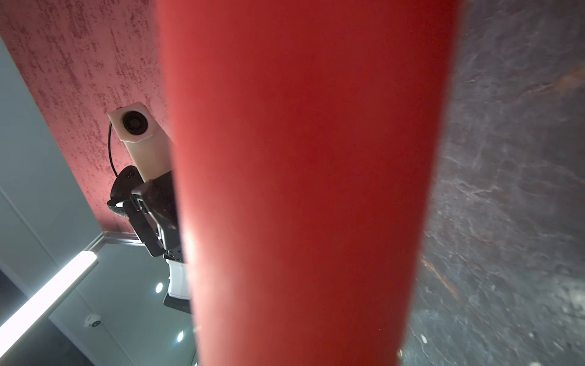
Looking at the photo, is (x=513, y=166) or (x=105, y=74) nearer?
(x=513, y=166)

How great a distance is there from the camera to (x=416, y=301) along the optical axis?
0.247 meters

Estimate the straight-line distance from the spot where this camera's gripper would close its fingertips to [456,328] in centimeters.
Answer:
19.3

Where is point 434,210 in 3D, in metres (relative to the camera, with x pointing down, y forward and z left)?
(0.032, 0.224, -0.159)

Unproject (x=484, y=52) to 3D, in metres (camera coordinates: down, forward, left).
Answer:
(-0.101, 0.174, -0.167)

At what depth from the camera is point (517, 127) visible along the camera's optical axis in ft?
0.478

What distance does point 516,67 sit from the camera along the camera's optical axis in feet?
0.485

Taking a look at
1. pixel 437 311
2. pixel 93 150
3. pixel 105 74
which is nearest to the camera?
pixel 437 311

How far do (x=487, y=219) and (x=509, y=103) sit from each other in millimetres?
84

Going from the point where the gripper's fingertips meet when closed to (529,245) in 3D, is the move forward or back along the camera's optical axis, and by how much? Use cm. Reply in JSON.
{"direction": "forward", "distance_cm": 3.9}

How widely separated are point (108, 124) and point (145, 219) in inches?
24.16

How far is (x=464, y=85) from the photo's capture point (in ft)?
0.636

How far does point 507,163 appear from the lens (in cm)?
15.1

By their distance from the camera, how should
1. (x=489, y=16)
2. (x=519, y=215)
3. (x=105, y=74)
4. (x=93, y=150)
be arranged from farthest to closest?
(x=93, y=150), (x=105, y=74), (x=489, y=16), (x=519, y=215)

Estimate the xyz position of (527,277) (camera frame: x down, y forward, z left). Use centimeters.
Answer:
(6.0, 13.5, -15.7)

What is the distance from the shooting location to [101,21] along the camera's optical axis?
504 mm

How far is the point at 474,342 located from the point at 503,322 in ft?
0.118

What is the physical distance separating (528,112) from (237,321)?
0.212m

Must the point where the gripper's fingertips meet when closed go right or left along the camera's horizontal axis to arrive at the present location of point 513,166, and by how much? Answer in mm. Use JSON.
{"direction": "right", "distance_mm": 161}

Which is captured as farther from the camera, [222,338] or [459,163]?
[459,163]

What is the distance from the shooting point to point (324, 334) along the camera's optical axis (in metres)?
0.070

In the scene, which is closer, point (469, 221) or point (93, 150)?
point (469, 221)

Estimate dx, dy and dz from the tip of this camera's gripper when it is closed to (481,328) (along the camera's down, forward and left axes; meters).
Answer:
(0.060, 0.068, -0.153)

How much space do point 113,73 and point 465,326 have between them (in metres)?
0.834

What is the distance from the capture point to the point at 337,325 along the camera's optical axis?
0.066 m

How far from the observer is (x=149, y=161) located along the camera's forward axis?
218 mm
